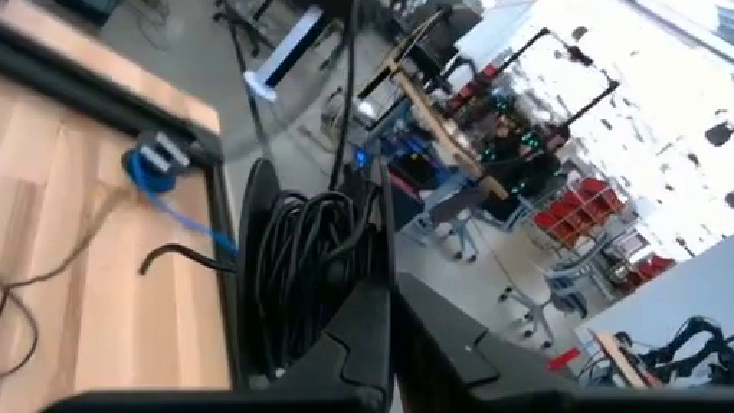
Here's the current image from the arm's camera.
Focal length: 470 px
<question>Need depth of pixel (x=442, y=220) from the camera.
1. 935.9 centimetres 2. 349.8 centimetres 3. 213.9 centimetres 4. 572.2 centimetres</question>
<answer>2.</answer>
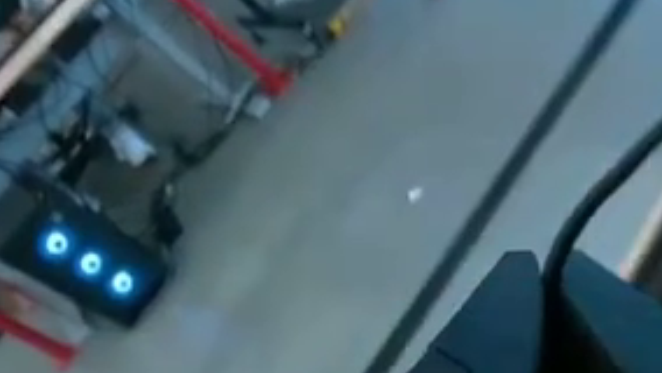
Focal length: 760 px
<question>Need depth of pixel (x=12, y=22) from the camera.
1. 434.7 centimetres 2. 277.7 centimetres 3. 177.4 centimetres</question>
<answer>2.</answer>
